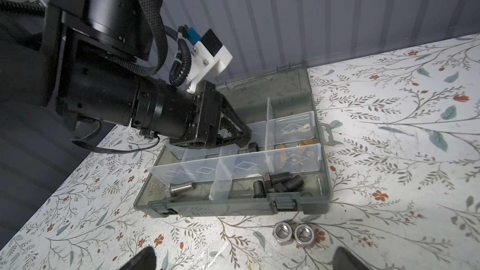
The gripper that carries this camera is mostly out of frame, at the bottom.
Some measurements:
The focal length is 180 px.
Query: The translucent grey-green plastic organiser case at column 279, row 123 right of the gripper?
Result: yes
Query: What lateral offset separates the hex nut at column 283, row 230 from the gripper's fingertips? Use a full sentence.
Result: The TCP must translate sideways to align with the hex nut at column 283, row 230, by 5.3 cm to the right.
